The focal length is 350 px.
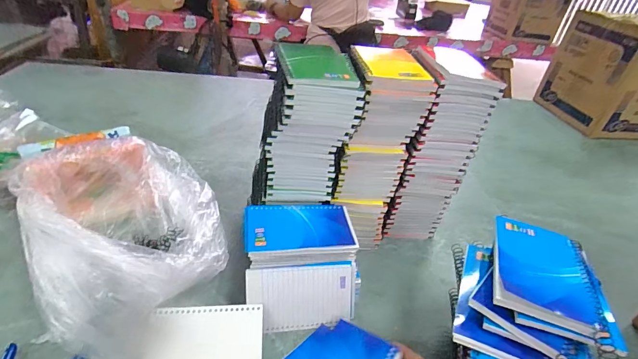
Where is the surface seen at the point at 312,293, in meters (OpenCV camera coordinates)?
(-0.008, 0.143, 0.442)

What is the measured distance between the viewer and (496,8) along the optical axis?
2.330m

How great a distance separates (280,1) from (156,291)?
7.180 feet

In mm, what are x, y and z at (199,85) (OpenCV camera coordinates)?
(-368, -288, 1082)

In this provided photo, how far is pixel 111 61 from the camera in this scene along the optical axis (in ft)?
6.524

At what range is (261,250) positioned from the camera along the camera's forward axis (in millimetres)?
419

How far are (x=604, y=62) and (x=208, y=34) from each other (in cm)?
164.5

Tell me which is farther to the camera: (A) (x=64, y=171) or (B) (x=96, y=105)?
(B) (x=96, y=105)

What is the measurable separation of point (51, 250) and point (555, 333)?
0.529 m

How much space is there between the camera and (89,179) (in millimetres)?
518

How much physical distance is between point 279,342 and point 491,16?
2.657m

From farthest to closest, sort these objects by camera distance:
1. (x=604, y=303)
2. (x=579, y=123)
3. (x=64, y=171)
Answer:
(x=579, y=123) > (x=64, y=171) > (x=604, y=303)

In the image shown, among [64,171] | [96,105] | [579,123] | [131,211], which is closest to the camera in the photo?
[64,171]

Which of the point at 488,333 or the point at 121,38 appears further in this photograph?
the point at 121,38

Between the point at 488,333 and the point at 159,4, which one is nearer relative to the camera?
the point at 488,333

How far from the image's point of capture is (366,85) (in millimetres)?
424

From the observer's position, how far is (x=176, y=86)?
1040 mm

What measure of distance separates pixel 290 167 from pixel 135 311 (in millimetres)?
247

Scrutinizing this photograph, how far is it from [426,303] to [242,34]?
1849 mm

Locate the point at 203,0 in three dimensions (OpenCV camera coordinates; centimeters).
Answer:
(-62.9, -97.6, 191.7)

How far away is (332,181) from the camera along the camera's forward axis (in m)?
0.483

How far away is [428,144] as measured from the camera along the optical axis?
493 millimetres

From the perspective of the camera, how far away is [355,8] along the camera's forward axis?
1705mm
